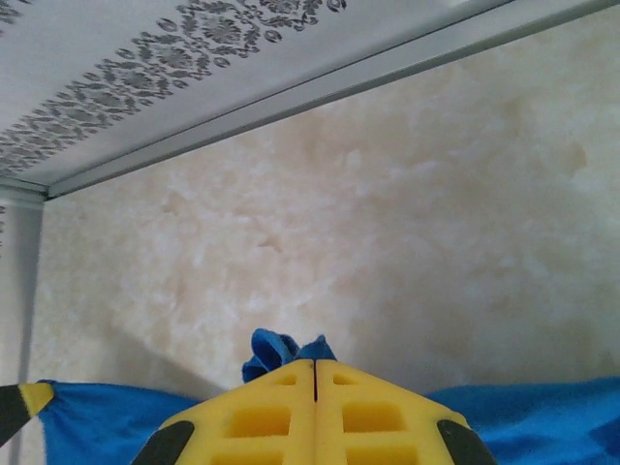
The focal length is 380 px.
(1) Tell me the distance from the viewpoint to point 31,185. Tell me briefly.
Solution: The photo places point 31,185 at a depth of 0.664m.
(2) Tell me the distance from the viewpoint to point 284,203. Tell me briefly.
Solution: The photo places point 284,203 at a depth of 0.332m.
(3) Tell me the distance from the viewpoint to point 244,295. Tell me briefly.
Solution: The photo places point 244,295 at a depth of 0.346m.
(4) Tell me the distance from the viewpoint to point 280,381. Tell me briefly.
Solution: The photo places point 280,381 at a depth of 0.080m.
(5) Tell me the distance from the viewpoint to point 582,352. Tell me briefly.
Solution: The photo places point 582,352 at a depth of 0.200m.
(6) Tell me the distance from the viewpoint to point 23,232. Tell me briefly.
Solution: The photo places point 23,232 at a depth of 0.670m.
(7) what is distance of point 135,242 to the camera
Tell me briefly.
Solution: From the viewpoint of this photo, point 135,242 is 0.462m away.
